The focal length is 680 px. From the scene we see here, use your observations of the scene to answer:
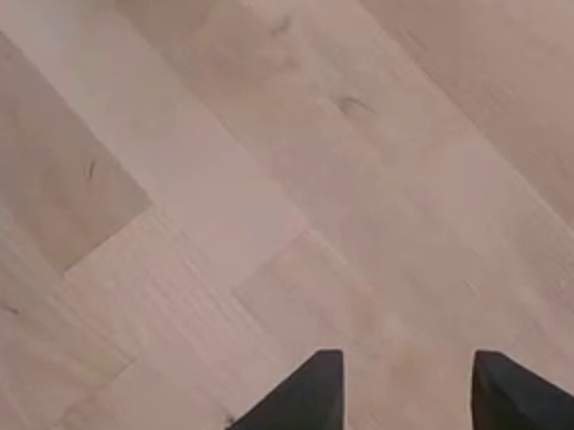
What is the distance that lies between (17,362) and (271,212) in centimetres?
11.9

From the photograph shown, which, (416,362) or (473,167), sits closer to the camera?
(416,362)

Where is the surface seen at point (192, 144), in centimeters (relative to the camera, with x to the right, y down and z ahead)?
(-4.1, -3.1, 30.6)

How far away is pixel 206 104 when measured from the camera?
31.3cm

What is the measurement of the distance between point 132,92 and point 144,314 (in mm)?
101

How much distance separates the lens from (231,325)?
0.925 ft

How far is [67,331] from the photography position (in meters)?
0.28

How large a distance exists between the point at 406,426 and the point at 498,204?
0.11 meters

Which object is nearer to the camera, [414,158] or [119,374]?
[119,374]

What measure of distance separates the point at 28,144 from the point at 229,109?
0.286 ft

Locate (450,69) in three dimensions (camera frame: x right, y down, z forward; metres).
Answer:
(0.081, -0.072, 0.330)

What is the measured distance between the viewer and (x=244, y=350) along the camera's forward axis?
0.28 m

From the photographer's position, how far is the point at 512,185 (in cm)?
31.3

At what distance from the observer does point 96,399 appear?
0.27 meters

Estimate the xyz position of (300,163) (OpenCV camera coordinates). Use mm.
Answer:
(7, -23, 308)

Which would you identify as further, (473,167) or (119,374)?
(473,167)

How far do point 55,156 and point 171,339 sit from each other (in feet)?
0.31

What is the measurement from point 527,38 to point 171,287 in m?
0.22

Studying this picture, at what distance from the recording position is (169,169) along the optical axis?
30.2cm

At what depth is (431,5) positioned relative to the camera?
0.34m

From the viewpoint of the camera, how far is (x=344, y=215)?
0.989ft
